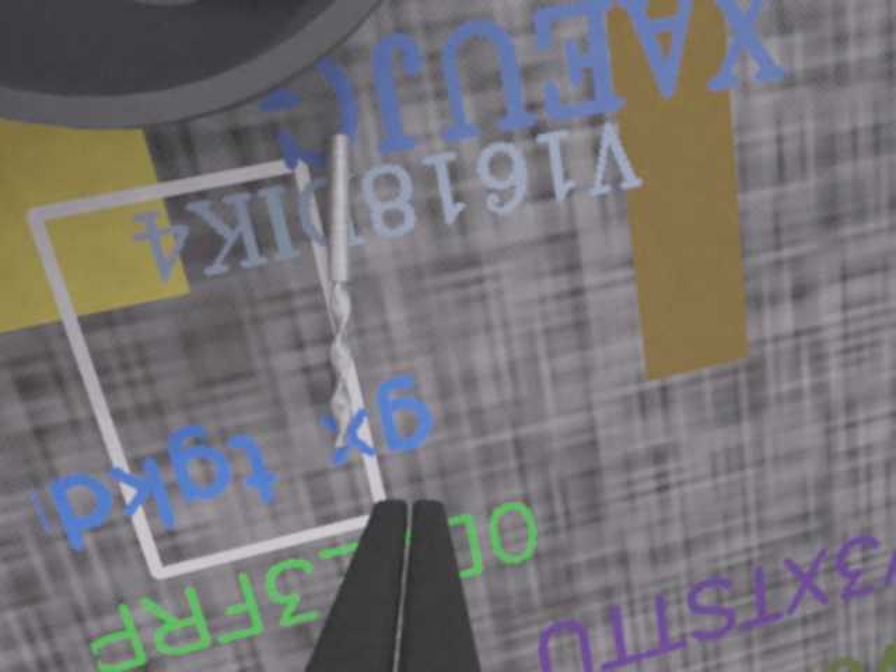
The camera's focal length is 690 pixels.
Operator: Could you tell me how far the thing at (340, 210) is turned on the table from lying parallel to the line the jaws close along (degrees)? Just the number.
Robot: 89
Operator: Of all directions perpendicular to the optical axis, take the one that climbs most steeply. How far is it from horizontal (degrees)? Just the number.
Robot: 17
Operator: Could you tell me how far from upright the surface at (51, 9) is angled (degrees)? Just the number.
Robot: 38
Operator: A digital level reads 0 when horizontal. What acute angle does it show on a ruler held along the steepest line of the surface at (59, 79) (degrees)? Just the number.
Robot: 72
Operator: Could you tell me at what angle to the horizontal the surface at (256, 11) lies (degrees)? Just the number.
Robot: 52
